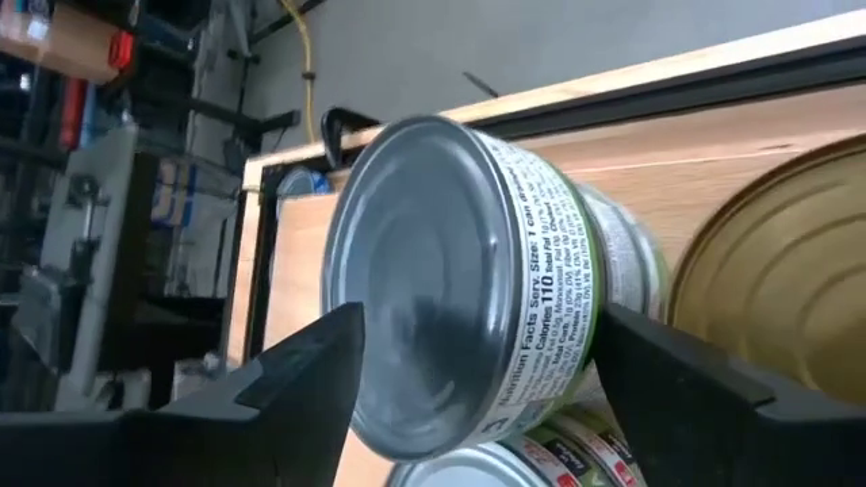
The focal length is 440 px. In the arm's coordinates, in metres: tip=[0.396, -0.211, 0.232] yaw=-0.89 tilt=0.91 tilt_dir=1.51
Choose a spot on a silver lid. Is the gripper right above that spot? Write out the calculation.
Silver lid: pixel (422, 249)
Spot straight below the gripper: (484, 319)
Error right in the image ≈ -0.007 m
Error up in the image ≈ 0.016 m
Image right, in the arm's axes = (cos(yaw), sin(yaw)) = (cos(-0.89), sin(-0.89)) = (0.629, -0.777)
Image up, in the arm's axes = (-sin(yaw), cos(yaw)) = (0.777, 0.629)
Move = error right * image right + error up * image up = -0.007 * (0.629, -0.777) + 0.016 * (0.777, 0.629) = (0.008, 0.016) m
Goal = tip + move = (0.396, -0.211) + (0.008, 0.016) = (0.404, -0.195) m
Distance to move = sqrt(0.008^2 + 0.016^2) = 0.018 m
Lined up (within 0.02 m)? 0.018 < 0.02, so yes
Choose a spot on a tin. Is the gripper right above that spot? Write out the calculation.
Tin: pixel (767, 288)
Spot straight below the gripper: (484, 319)
Error right in the image ≈ 0.054 m
Error up in the image ≈ 0.006 m
Image right, in the arm's axes = (cos(yaw), sin(yaw)) = (cos(-0.89), sin(-0.89)) = (0.629, -0.777)
Image up, in the arm's axes = (-sin(yaw), cos(yaw)) = (0.777, 0.629)
Move = error right * image right + error up * image up = 0.054 * (0.629, -0.777) + 0.006 * (0.777, 0.629) = (0.039, -0.038) m
Goal = tip + move = (0.396, -0.211) + (0.039, -0.038) = (0.435, -0.249) m
Distance to move = sqrt(0.039^2 + (-0.038)^2) = 0.054 m
Lined up (within 0.02 m)? 0.054 >= 0.02, so no
